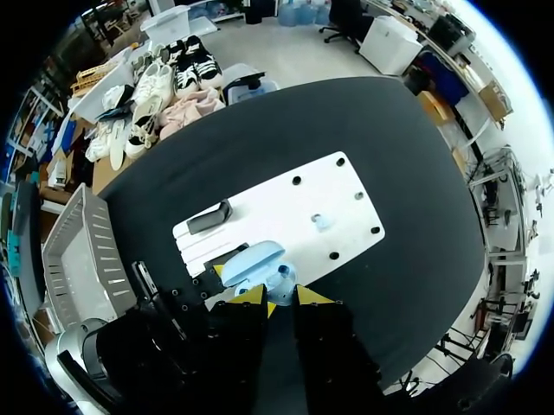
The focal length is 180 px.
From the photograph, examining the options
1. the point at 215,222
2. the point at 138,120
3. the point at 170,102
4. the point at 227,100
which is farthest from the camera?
the point at 227,100

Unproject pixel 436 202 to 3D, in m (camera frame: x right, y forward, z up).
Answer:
(0.342, 0.293, 0.032)

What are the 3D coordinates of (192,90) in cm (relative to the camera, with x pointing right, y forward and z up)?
(-34.4, 52.3, 49.5)

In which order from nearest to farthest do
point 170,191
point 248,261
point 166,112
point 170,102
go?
point 248,261
point 170,191
point 166,112
point 170,102

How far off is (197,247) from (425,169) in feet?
1.533

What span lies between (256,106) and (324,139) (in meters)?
0.138

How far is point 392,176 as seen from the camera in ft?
0.948

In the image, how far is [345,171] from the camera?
27.3 cm

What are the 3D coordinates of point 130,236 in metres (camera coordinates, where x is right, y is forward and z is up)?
(-0.267, 0.241, -0.034)

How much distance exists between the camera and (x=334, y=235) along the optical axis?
257 mm

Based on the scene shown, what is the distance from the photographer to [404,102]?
0.332 metres

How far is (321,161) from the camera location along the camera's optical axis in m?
0.272

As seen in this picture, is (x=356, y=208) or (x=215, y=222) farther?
(x=356, y=208)

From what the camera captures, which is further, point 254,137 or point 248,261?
point 254,137

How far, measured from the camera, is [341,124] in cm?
29.7

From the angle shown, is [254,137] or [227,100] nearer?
[254,137]

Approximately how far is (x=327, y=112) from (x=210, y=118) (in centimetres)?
21.9

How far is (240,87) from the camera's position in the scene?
89.9 cm

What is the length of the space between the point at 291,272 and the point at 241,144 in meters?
0.236

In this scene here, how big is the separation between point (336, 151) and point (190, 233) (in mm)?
268

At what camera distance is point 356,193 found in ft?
0.882

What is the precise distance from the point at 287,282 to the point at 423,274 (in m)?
0.329

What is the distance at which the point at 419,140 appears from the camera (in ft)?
1.026
